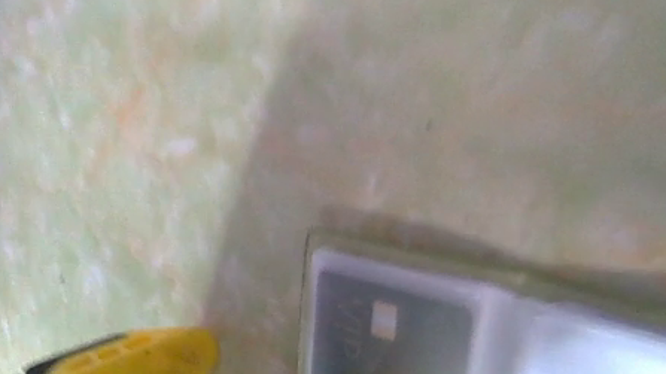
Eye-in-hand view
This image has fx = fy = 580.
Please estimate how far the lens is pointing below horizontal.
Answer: approximately 47 deg
